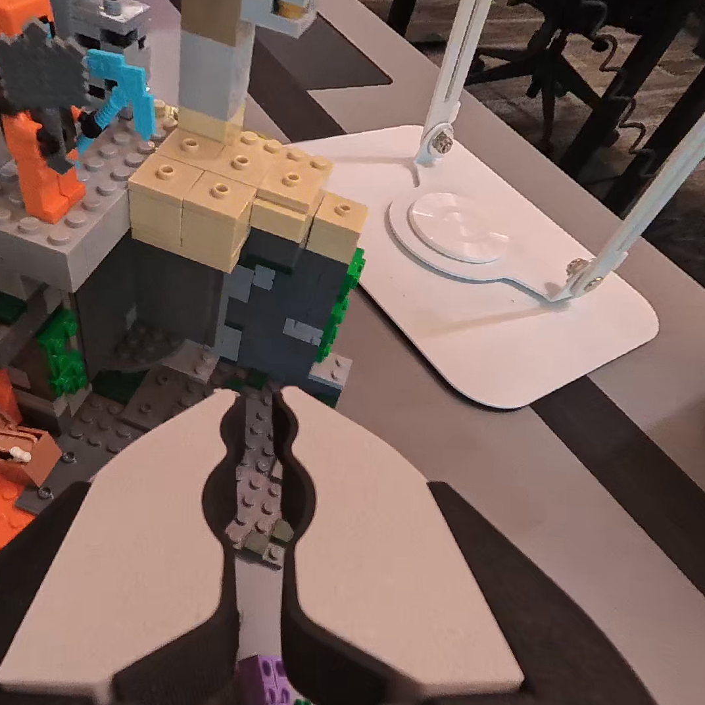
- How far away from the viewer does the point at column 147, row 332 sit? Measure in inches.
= 7.8
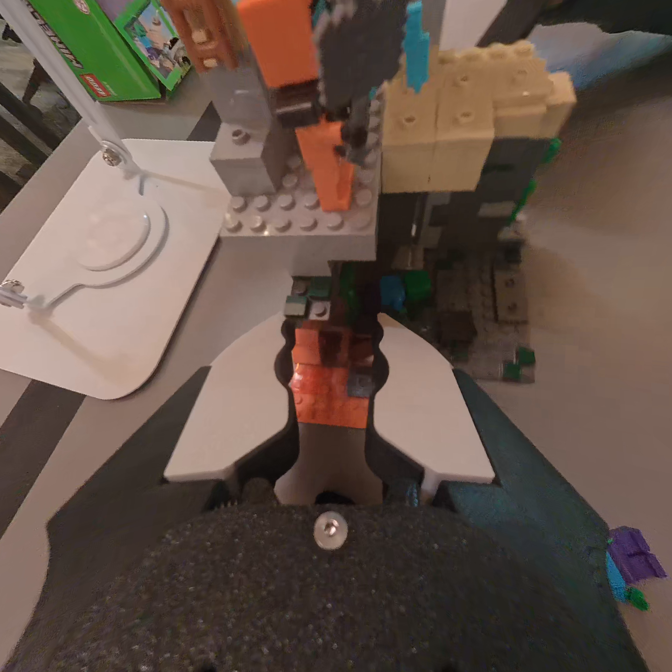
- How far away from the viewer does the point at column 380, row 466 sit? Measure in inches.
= 2.9
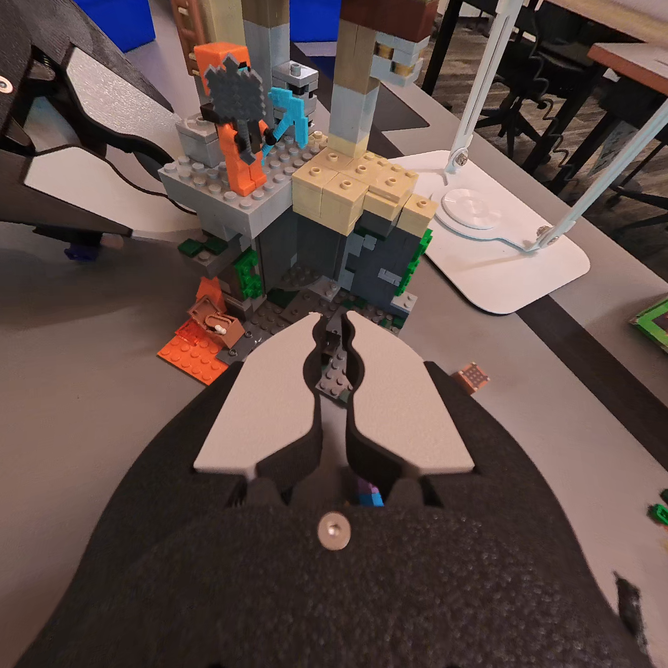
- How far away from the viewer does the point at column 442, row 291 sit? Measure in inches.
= 9.5
